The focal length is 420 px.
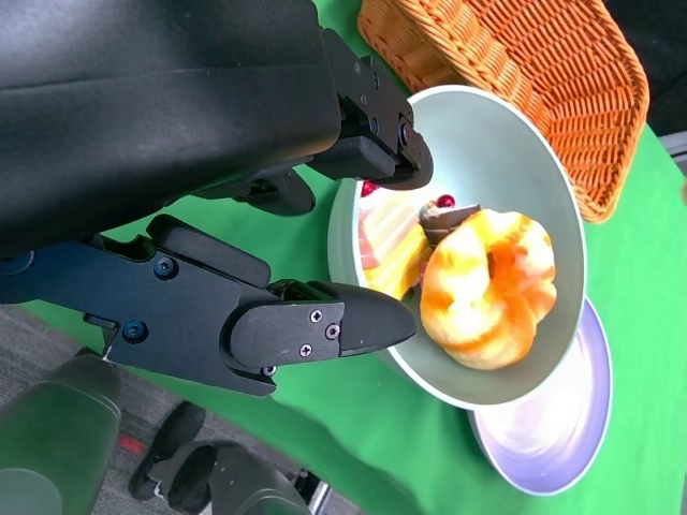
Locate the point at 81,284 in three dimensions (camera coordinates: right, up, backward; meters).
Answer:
(-0.057, -0.006, -0.088)

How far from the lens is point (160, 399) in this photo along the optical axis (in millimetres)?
852

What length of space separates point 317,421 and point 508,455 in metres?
0.177

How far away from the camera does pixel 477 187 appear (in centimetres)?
34.1

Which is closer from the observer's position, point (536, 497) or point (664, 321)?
point (536, 497)

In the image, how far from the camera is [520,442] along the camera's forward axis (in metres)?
0.369

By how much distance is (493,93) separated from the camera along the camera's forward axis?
299mm

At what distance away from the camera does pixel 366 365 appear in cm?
31.6

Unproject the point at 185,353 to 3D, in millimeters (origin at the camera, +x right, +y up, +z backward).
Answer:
(-40, -23, -102)

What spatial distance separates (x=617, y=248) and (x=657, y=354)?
140 millimetres

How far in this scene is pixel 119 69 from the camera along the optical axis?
0.201 feet

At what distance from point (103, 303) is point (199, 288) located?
0.021m

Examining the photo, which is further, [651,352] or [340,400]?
[651,352]

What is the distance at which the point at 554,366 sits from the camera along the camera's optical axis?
10.78 inches

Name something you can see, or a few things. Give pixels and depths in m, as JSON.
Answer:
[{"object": "bowl", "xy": [505, 161], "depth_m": 0.325}, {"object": "basket", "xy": [526, 75], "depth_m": 0.429}, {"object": "plate", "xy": [547, 430], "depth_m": 0.388}]

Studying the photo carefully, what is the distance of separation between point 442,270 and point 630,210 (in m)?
0.380

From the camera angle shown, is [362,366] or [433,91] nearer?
[433,91]

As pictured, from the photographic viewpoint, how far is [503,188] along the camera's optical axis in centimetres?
33.5
